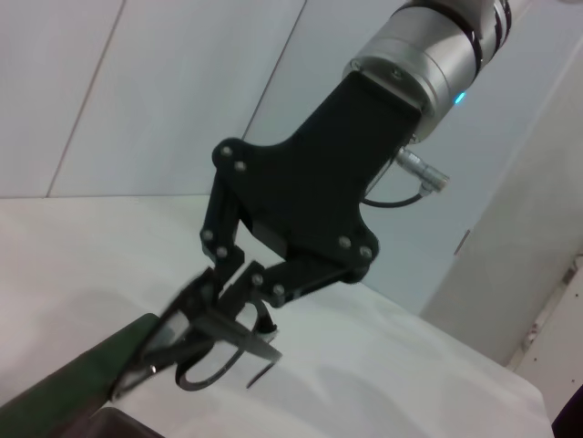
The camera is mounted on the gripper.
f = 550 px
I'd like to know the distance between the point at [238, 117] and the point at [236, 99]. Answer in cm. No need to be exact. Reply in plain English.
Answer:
The distance of the point at [238, 117] from the point at [236, 99] is about 4 centimetres.
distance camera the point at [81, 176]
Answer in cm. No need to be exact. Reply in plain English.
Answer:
In camera coordinates, the point at [81, 176] has a depth of 60 centimetres.
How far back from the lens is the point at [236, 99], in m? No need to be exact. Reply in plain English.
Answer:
From where the picture was taken, the point at [236, 99] is about 0.83 metres away.
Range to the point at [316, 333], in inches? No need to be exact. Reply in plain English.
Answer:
The distance between the lens and the point at [316, 333] is 23 inches.
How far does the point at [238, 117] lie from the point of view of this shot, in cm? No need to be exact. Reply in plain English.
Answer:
From the viewpoint of this photo, the point at [238, 117] is 86 centimetres away.
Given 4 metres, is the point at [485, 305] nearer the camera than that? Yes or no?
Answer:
Yes
